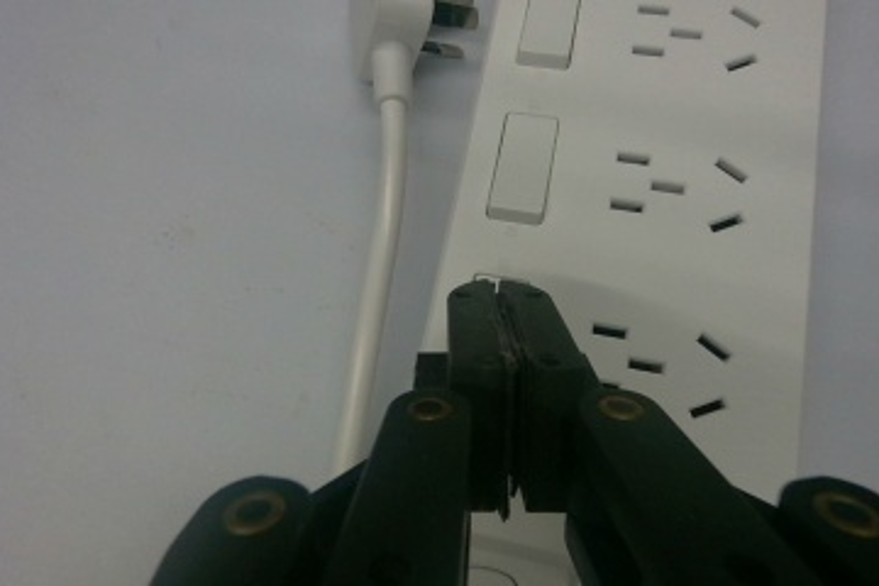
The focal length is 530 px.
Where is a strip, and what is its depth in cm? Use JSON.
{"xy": [714, 120], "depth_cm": 13.2}
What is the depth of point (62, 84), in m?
0.188
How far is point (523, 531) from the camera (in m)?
0.109
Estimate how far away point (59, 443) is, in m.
0.158
